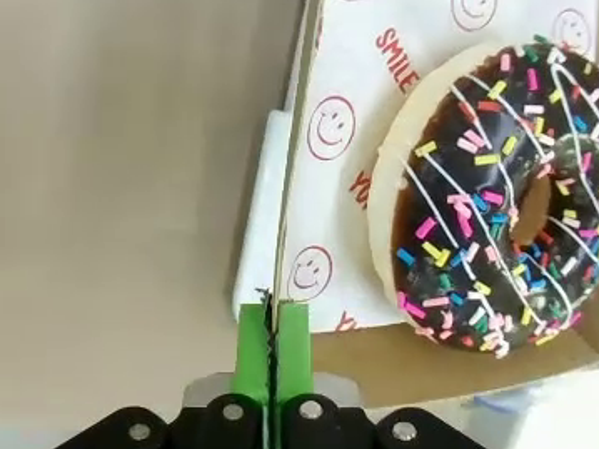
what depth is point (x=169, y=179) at Approximately 42.0 centimeters.
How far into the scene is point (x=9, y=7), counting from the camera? Approximately 33.7 centimeters.
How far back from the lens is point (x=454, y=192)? Approximately 16.3 centimeters.
